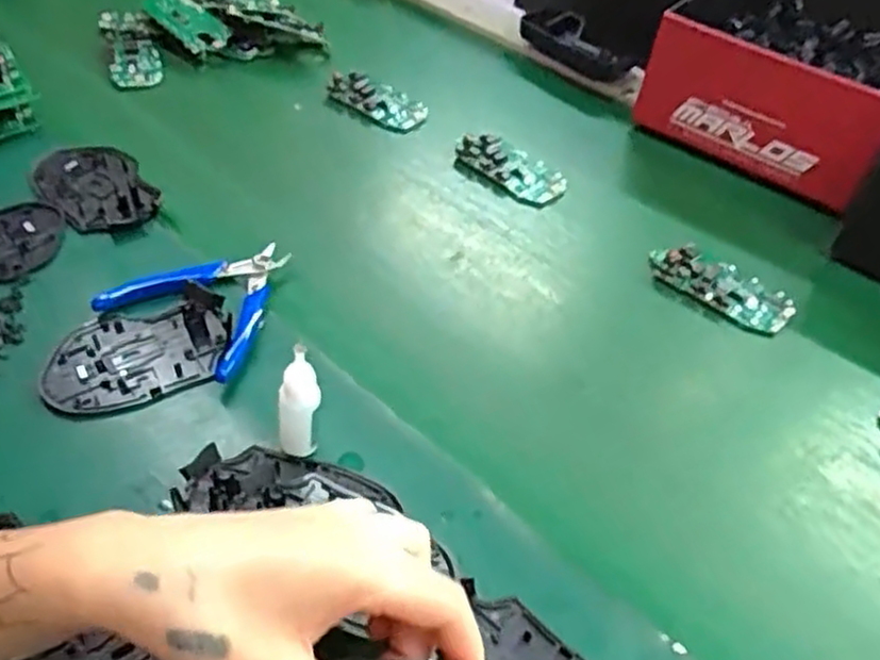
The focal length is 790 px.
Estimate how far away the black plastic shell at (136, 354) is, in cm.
48.4
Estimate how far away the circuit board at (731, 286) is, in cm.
54.4
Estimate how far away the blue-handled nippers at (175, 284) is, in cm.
51.6
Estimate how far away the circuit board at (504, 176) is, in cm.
63.1
